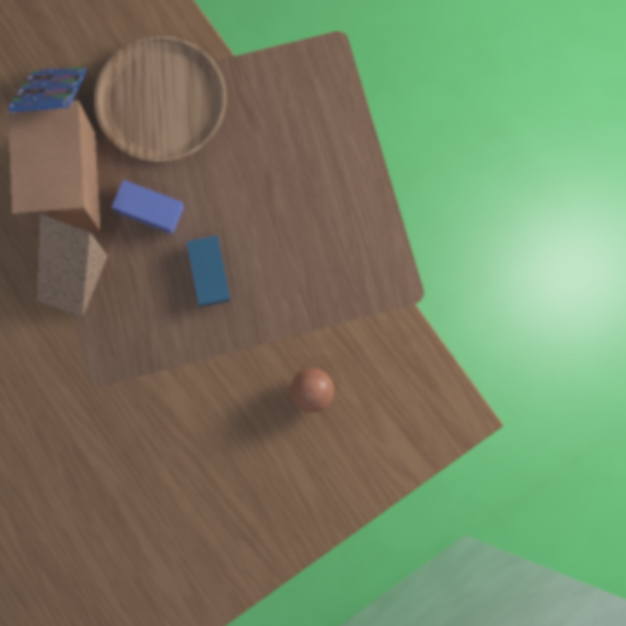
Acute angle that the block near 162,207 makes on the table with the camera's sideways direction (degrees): 21
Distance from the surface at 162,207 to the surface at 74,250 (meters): 0.11
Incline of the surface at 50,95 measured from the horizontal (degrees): 52
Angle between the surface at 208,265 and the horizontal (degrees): 0
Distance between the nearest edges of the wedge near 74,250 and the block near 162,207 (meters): 0.04
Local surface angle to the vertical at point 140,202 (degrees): 90
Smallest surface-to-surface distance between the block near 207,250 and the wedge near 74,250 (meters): 0.08
